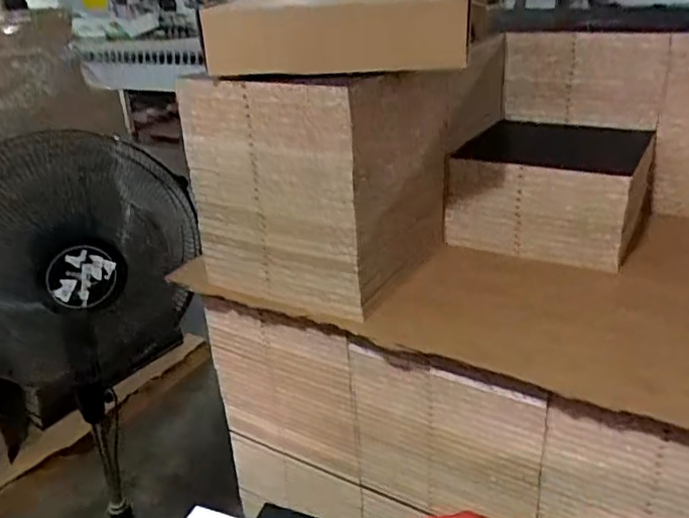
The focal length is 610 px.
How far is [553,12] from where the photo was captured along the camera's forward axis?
2298 mm

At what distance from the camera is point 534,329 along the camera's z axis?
0.79 meters

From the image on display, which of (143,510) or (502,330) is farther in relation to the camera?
(143,510)

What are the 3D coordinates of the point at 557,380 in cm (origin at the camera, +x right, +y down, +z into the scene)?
(24.0, 13.7, 68.5)

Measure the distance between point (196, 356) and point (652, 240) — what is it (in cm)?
195.5

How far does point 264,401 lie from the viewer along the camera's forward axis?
1.00m

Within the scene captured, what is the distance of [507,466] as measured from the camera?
2.562 ft

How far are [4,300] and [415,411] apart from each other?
746 millimetres

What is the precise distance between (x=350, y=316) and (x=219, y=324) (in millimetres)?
281

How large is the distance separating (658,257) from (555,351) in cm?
33.9

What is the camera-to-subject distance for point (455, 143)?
1042 millimetres

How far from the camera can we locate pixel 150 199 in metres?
1.11

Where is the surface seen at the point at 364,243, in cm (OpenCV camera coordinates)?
(2.5, -2.0, 77.8)

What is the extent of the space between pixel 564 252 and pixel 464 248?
151 mm

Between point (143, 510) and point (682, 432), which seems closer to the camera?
point (682, 432)

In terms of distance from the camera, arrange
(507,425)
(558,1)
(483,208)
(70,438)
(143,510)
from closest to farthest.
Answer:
(507,425), (483,208), (143,510), (70,438), (558,1)

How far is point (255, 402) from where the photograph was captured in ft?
3.35

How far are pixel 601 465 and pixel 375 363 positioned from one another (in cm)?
30.0

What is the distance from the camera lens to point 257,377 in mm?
989

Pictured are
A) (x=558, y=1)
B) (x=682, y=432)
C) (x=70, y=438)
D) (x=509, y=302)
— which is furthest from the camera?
(x=558, y=1)

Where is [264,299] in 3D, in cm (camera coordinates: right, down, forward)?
(-11.6, 5.9, 88.1)

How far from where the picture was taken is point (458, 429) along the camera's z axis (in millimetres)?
802

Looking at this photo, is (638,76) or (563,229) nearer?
(563,229)
